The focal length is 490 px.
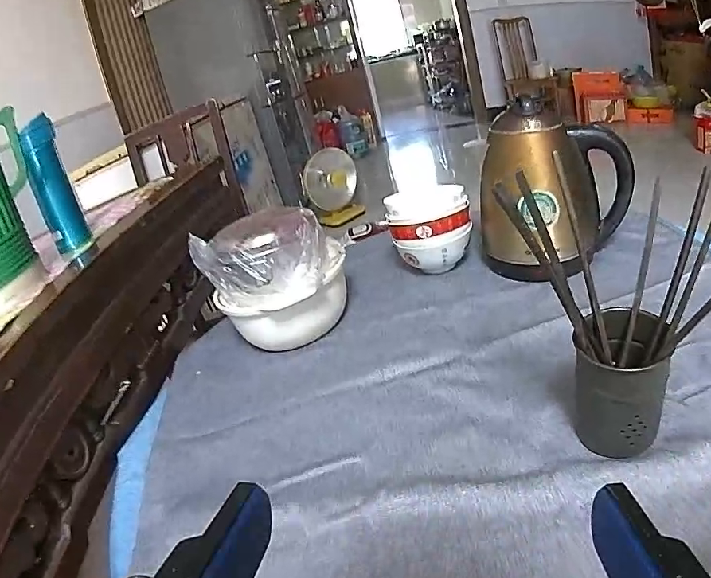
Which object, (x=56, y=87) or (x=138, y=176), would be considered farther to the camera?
(x=56, y=87)

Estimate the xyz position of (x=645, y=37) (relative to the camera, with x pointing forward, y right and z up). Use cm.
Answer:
(381.9, 274.0, 268.5)

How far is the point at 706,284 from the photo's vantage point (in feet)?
1.639

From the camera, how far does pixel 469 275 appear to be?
665mm

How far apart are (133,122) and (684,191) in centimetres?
302.8

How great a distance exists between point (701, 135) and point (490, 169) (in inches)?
122.60

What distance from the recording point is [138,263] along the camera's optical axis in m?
0.684

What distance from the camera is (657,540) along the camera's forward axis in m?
0.073

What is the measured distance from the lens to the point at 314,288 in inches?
22.41

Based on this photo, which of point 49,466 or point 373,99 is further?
point 373,99

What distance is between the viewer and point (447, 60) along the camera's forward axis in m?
4.531

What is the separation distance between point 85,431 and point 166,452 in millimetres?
112

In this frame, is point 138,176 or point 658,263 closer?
point 658,263

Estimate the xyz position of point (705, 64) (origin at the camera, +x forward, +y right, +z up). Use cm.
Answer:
(334.9, 310.2, 227.8)

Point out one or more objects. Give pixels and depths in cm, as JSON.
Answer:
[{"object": "holder", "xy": [624, 383], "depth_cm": 30.1}]

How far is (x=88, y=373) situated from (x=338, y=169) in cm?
233.0

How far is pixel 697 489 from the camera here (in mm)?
285

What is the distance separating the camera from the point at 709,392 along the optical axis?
36.2 centimetres
